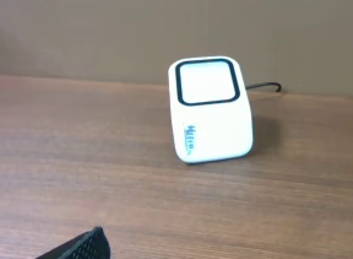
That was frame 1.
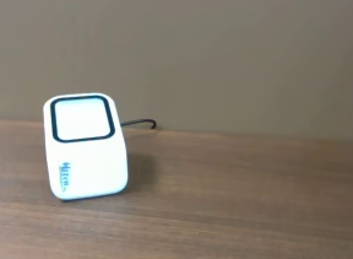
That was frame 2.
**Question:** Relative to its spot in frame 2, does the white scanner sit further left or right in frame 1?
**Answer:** right

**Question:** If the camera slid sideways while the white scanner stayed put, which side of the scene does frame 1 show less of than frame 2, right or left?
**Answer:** right

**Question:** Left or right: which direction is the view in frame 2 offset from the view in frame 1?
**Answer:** right

